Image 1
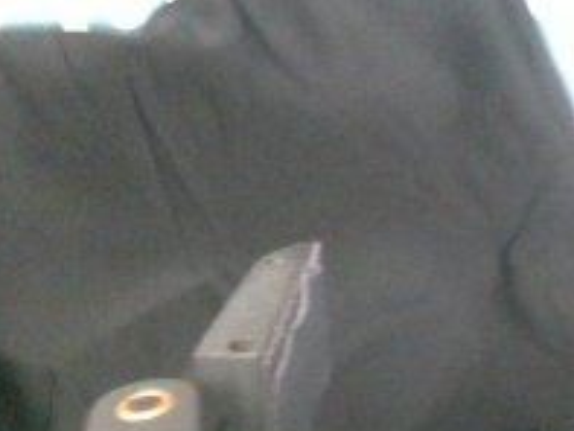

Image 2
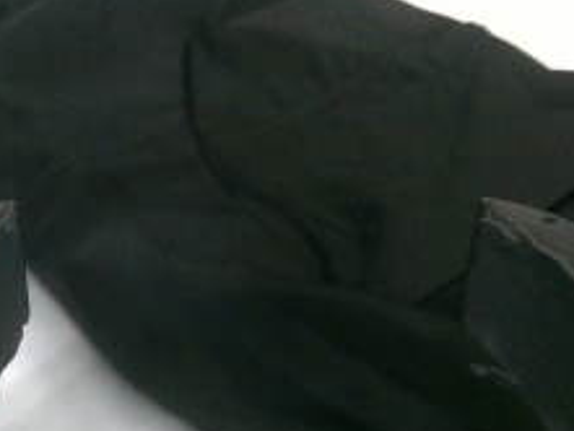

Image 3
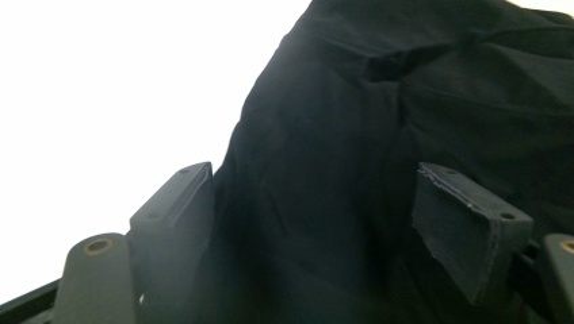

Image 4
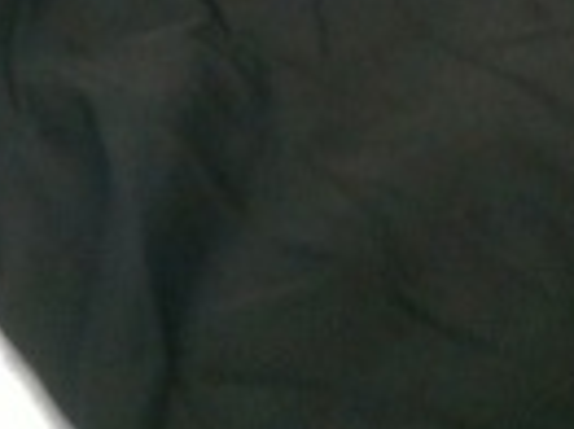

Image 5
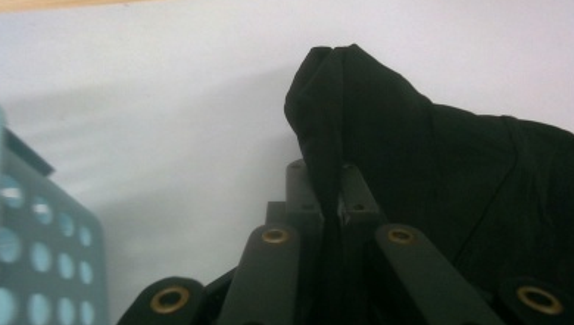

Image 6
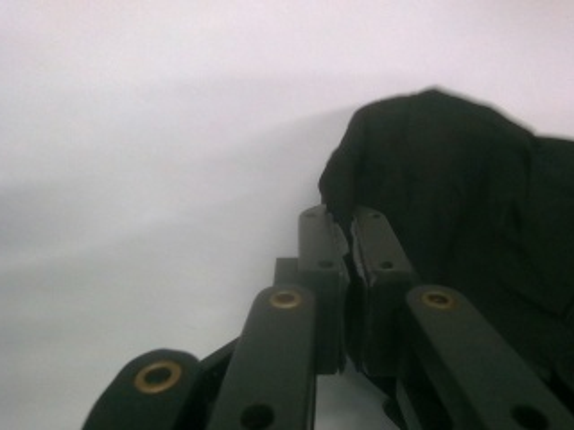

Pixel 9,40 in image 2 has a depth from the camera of 16 cm.
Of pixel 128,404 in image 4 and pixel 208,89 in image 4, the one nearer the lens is pixel 128,404 in image 4.
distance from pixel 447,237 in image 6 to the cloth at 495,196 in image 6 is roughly 4 cm
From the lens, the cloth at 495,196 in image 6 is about 18 cm away.
